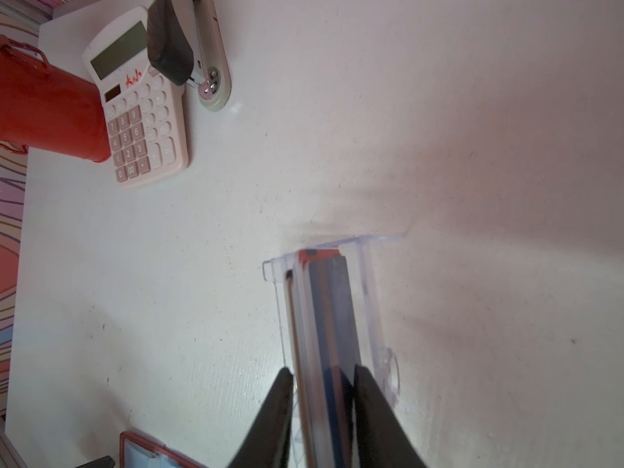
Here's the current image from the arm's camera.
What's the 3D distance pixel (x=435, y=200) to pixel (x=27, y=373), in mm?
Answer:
693 millimetres.
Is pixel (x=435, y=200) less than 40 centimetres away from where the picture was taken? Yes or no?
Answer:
Yes.
